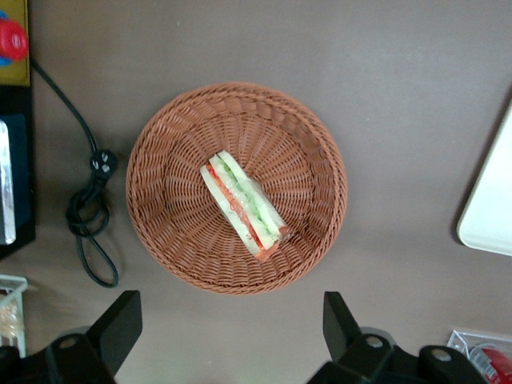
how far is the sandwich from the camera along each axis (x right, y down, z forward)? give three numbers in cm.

(-1.6, 1.0, 37.3)

